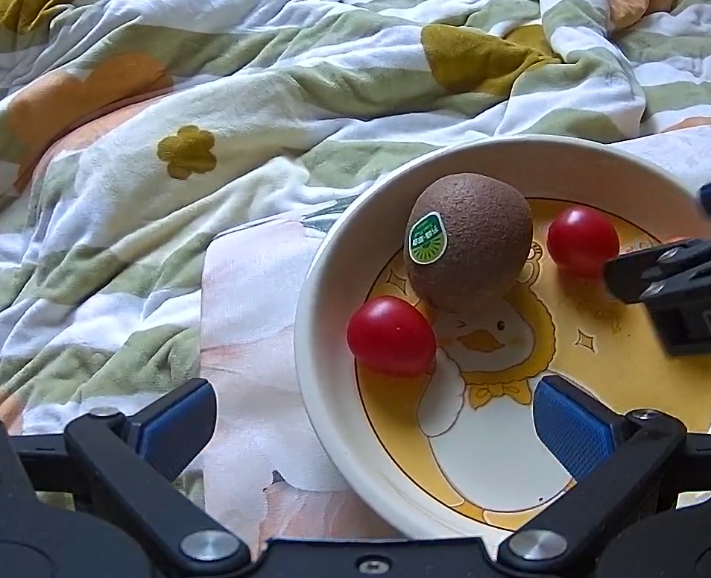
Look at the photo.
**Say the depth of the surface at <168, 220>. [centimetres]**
Roughly 54.2 cm.

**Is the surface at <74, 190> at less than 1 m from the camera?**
yes

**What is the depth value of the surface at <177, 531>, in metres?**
Somewhere near 0.066 m.

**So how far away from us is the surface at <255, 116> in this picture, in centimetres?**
Somewhere near 57.4 cm.

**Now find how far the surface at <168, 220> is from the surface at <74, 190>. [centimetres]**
They're about 12.6 cm apart.

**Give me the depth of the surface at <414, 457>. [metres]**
Looks like 0.194 m.

